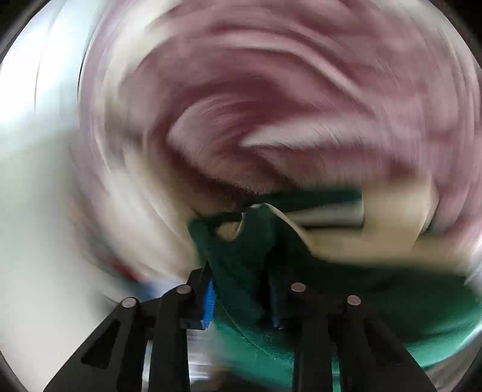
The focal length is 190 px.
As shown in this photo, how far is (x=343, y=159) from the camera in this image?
0.131 meters

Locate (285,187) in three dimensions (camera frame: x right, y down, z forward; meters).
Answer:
(0.041, -0.017, 0.161)

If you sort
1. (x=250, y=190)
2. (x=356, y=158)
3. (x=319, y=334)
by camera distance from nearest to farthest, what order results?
(x=319, y=334) < (x=356, y=158) < (x=250, y=190)

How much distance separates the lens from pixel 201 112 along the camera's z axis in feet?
0.546

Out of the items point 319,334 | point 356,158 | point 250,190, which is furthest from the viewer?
point 250,190

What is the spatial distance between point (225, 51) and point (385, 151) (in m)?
0.168

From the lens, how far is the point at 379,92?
0.303 feet

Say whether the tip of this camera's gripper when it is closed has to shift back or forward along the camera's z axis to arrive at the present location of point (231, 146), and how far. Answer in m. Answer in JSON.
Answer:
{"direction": "forward", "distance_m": 0.038}

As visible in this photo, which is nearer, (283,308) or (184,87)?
(283,308)

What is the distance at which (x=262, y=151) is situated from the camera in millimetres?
158

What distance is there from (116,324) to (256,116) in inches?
6.74

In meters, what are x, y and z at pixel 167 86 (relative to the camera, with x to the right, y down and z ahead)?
(-0.083, -0.138, 0.171)

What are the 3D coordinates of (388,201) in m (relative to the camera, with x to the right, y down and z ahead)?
(0.127, -0.004, 0.121)

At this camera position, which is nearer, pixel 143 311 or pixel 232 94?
pixel 143 311

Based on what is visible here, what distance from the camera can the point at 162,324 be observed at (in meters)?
0.054

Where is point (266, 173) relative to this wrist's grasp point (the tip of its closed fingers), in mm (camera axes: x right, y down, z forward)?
(23, -66, 34)

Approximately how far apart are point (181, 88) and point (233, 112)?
2.79 inches

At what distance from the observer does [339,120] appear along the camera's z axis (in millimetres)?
120

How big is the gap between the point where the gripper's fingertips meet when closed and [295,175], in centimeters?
8.3

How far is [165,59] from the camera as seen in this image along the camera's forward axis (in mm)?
158

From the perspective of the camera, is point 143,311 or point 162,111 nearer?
point 143,311

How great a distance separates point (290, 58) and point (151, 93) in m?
0.170

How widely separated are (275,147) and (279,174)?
25 millimetres

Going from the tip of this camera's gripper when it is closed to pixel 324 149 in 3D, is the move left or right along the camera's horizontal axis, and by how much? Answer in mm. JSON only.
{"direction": "right", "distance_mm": 68}

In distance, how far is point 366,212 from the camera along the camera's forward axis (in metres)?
0.133

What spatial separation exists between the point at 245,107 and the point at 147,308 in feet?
0.534

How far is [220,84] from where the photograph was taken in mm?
148
